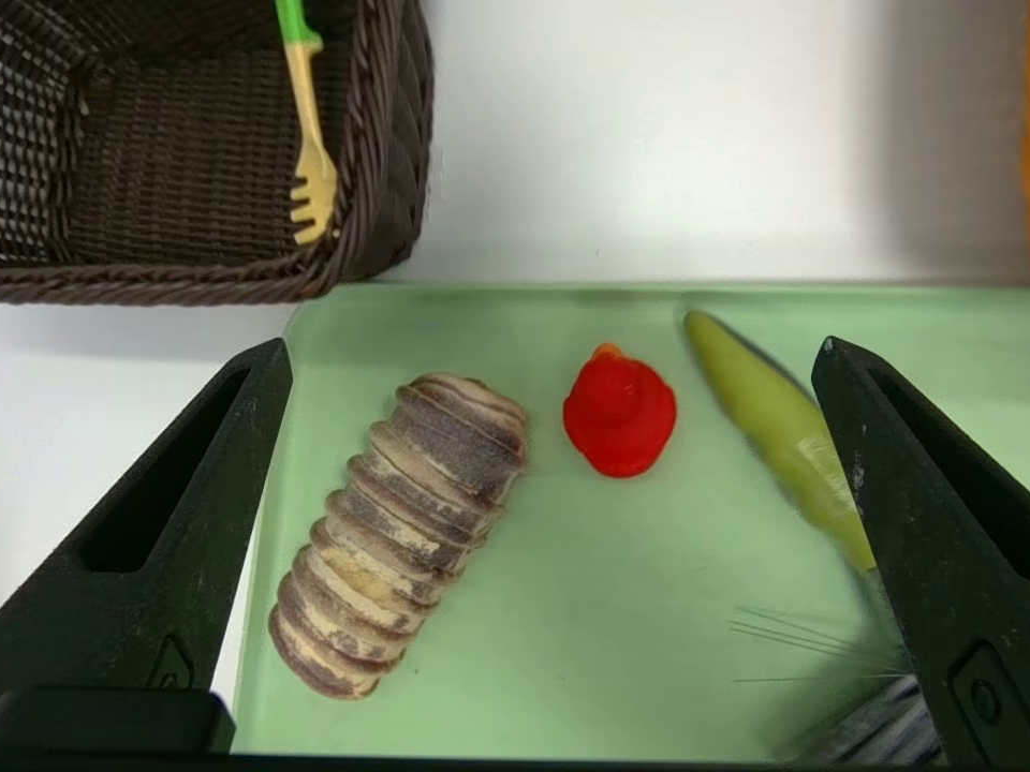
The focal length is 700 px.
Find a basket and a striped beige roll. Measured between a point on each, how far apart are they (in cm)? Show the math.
Basket: at (81, 140), depth ≈ 43.2 cm
Striped beige roll: at (400, 529), depth ≈ 28.9 cm
Gap in the image plane ≈ 30.6 cm
Depth gap = 43.2 − 28.9 = 14.3 cm
Straight-line distance = √(gap in the image plane² + depth gap²) = √(30.6² + 14.3²) = 33.8 cm
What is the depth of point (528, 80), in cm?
35.6
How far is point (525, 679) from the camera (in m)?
0.30
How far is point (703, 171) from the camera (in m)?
0.32
